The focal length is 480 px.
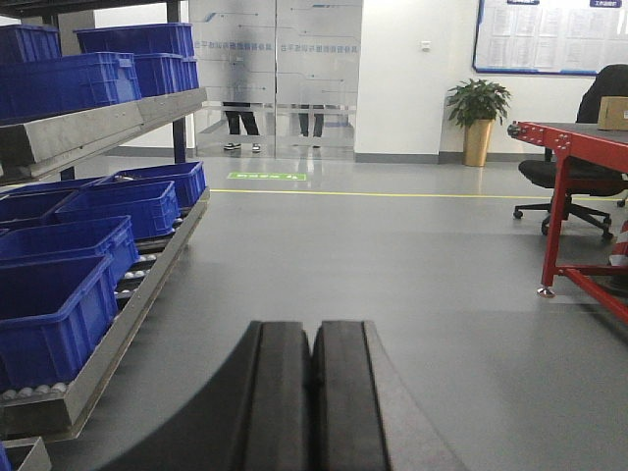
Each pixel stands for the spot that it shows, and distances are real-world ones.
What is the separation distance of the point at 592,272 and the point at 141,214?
200.9 centimetres

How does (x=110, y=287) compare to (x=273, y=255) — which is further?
(x=273, y=255)

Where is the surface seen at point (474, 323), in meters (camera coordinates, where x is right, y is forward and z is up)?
(0.692, 1.987, -0.452)

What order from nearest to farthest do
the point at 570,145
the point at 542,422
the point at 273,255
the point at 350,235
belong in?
the point at 542,422
the point at 570,145
the point at 273,255
the point at 350,235

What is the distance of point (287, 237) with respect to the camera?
2.901 metres

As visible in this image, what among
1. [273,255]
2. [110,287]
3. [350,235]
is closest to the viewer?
[110,287]

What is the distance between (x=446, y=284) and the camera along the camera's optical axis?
2.338 metres

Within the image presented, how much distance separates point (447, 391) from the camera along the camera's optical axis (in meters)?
1.566

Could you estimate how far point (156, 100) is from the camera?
5.370 feet

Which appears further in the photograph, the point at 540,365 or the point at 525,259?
the point at 525,259

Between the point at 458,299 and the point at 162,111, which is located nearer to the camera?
the point at 162,111

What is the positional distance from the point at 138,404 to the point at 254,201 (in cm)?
231.3

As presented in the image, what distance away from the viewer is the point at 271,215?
3338mm

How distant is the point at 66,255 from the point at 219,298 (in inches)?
34.85

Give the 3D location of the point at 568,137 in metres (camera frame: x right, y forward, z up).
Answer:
(1.133, 2.090, 0.330)

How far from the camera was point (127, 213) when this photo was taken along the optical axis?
187.7cm

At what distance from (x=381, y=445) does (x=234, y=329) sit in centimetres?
187.9

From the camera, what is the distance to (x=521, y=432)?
4.585 ft

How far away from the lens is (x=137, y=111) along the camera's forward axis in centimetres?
144.5

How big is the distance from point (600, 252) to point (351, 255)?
146.0cm

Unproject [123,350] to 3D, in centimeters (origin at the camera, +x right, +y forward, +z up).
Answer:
(-47.5, 124.3, -35.5)

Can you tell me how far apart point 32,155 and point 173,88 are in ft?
3.524

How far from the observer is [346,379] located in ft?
0.302
